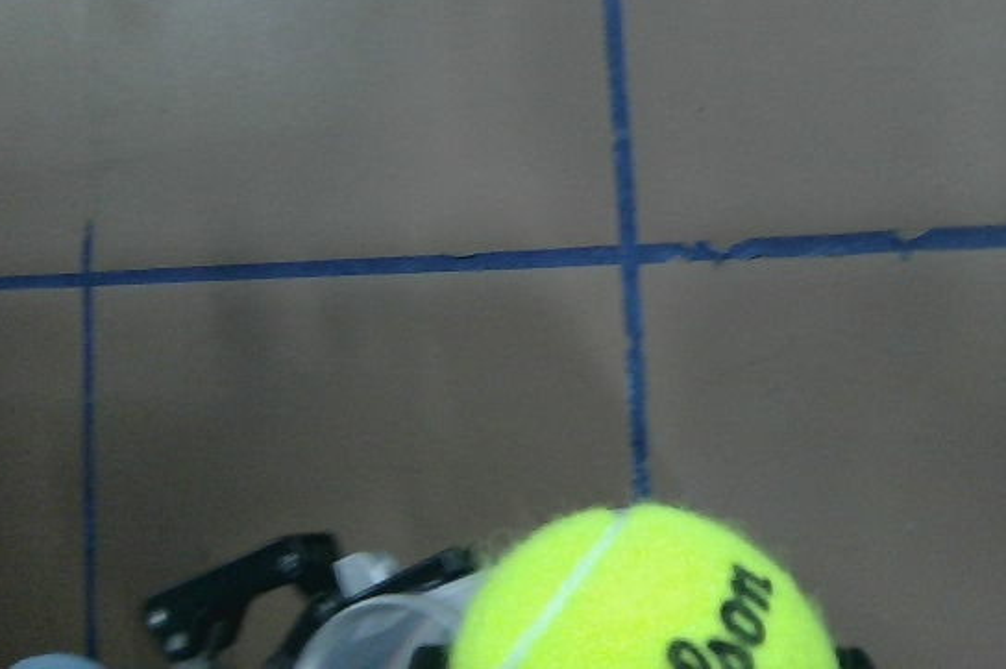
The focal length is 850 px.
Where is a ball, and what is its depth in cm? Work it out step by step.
Position in the image: (650, 584)
Endpoints: (483, 585), (796, 585)
Size in the image = 796 − 483 = 313 px
True size ≈ 5.0 cm
Depth = focal length × true size ÷ size in the image = 850 × 5.0 ÷ 313 = 13.6 cm
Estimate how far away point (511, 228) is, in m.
0.457
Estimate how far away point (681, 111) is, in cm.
42.1
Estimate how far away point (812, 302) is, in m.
0.391
